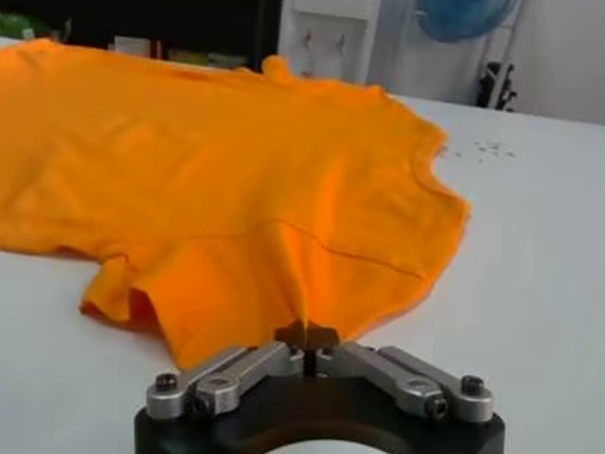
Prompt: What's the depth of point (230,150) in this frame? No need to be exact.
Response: 16in.

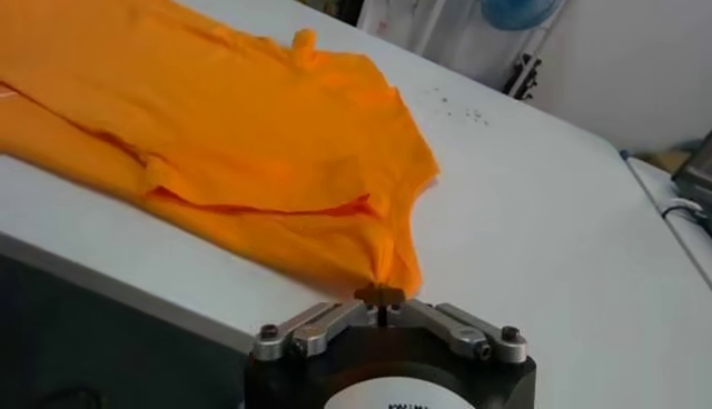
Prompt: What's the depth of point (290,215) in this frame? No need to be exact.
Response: 11in.

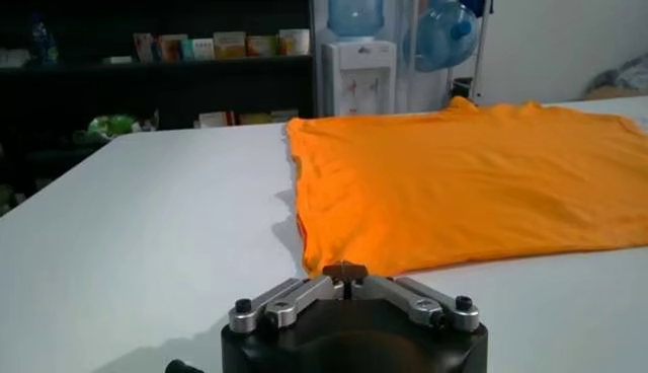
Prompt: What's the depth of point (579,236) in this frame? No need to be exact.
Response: 11in.

